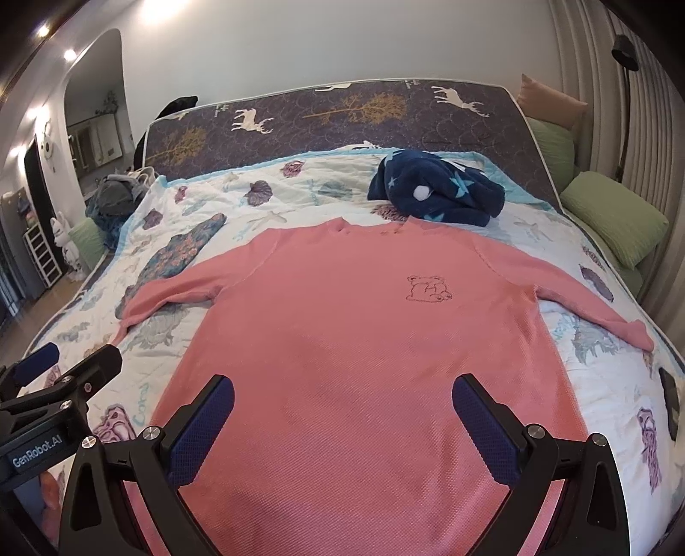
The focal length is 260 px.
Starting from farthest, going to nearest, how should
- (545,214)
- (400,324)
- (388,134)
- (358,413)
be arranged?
1. (388,134)
2. (545,214)
3. (400,324)
4. (358,413)

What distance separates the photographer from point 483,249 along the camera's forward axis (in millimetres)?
340

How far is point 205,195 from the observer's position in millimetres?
862

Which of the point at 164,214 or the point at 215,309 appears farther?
the point at 164,214

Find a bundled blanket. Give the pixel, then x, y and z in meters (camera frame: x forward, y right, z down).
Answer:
[436, 192], at (0.400, 0.154, -0.183)

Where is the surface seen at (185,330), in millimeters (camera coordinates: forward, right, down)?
(277, -193, 36)

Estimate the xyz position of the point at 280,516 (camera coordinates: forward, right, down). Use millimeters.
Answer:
(127, -42, 141)

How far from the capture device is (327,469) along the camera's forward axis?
0.503ft

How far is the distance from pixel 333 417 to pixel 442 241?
29.0cm

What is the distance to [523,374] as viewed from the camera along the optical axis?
18.6cm

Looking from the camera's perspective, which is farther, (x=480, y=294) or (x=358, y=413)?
(x=480, y=294)

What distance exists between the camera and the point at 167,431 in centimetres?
6.3

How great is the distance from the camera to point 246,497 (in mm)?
136

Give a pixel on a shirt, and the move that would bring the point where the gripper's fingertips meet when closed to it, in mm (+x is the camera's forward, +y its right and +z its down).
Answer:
(343,342), offset (110, -3, 1)

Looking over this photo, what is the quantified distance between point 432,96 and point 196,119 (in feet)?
3.800

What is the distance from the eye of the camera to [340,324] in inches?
10.14

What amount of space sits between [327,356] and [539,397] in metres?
0.190

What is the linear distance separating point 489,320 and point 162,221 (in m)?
1.129

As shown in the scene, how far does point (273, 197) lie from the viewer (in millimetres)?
772
